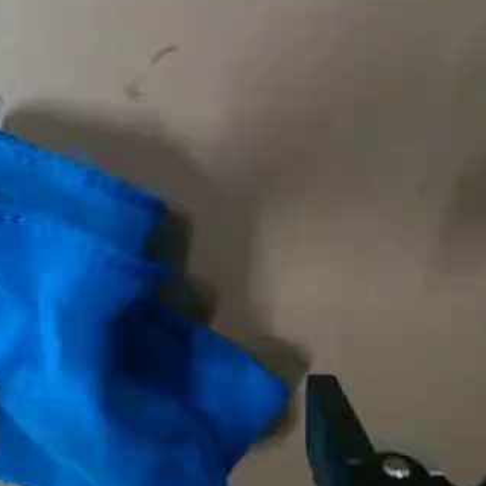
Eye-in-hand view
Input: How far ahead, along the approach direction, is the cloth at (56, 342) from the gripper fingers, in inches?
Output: 0.4in forward.
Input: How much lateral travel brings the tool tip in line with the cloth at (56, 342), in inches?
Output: It comes to 1.1in left.
